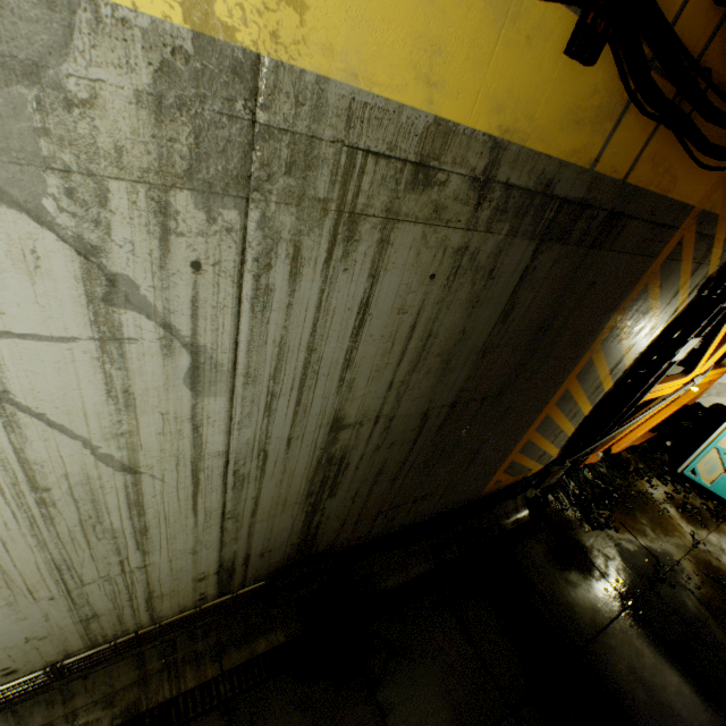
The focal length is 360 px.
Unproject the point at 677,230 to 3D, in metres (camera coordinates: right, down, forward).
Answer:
(2.94, -1.23, 3.39)

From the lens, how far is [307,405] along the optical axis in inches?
98.8

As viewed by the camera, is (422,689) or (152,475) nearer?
(152,475)

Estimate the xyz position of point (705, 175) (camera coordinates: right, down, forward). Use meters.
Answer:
(2.84, -1.56, 3.02)

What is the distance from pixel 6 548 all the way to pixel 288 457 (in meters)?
1.66

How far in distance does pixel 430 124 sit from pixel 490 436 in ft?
11.8

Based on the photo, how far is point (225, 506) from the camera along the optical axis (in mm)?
2797

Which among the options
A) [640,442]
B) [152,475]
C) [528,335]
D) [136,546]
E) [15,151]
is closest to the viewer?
[15,151]

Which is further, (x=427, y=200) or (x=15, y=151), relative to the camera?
(x=427, y=200)

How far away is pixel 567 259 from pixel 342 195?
2.06m

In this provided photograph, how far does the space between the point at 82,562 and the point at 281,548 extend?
5.68ft

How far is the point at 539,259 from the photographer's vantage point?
2689mm

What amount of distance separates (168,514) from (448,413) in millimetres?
2482

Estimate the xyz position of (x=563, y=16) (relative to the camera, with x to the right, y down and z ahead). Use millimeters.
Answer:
(913, -1580, 1655)

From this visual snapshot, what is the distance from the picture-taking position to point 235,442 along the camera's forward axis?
94.8 inches

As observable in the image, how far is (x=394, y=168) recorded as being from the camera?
1733 mm

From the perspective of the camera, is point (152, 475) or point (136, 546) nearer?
point (152, 475)

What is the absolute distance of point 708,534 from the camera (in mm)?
7746

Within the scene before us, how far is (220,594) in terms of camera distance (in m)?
3.71

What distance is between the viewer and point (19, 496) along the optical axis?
190 cm

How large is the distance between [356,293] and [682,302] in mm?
4789

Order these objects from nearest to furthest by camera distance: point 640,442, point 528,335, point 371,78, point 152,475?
point 371,78 < point 152,475 < point 528,335 < point 640,442

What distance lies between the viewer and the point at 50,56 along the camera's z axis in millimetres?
1046
